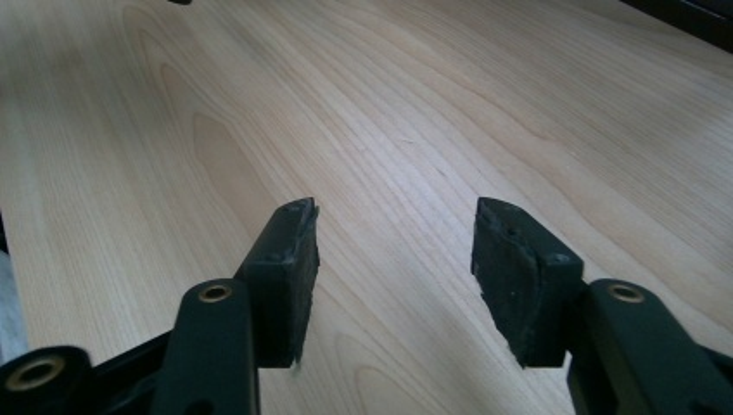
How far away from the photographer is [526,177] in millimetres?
169

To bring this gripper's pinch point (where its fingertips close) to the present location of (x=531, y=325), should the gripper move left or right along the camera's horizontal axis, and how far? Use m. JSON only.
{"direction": "right", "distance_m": 0.025}

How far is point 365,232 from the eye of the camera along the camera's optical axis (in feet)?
0.565

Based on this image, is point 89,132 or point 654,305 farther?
point 89,132

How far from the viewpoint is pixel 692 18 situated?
0.183 meters

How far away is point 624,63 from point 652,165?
2.33 inches

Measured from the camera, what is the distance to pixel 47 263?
7.87 inches

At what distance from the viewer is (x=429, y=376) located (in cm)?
14.2

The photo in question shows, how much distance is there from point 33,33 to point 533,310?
407 mm

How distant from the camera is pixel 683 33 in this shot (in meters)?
0.186

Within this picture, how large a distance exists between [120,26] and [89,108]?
0.254ft

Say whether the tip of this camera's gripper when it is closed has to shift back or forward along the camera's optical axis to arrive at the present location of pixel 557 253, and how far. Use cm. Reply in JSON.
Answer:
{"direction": "back", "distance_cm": 3.9}

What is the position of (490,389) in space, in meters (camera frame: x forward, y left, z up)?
(0.137, -0.046, -0.066)

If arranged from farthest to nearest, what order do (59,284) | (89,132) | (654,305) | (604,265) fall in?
(89,132) > (59,284) > (604,265) > (654,305)

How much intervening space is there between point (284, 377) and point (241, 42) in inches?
8.17

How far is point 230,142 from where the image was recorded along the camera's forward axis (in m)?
0.211

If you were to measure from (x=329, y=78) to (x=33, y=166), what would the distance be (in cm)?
19.4

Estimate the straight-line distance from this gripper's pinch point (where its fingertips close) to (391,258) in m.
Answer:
0.054

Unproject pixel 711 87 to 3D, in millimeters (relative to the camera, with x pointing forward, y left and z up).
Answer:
(171, -159, 55)

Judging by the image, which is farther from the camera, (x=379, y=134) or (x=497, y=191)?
(x=379, y=134)

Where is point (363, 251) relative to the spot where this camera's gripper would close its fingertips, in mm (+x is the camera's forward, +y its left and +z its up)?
(56, 9, -11)

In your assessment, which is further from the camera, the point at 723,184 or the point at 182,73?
the point at 182,73

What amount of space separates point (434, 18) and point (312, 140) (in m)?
0.106

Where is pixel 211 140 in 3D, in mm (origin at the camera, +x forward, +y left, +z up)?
(214, 87, 39)

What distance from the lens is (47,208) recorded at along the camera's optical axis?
21.7 centimetres

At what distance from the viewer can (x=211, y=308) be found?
0.214 feet

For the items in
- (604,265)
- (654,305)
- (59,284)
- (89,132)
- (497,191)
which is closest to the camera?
(654,305)
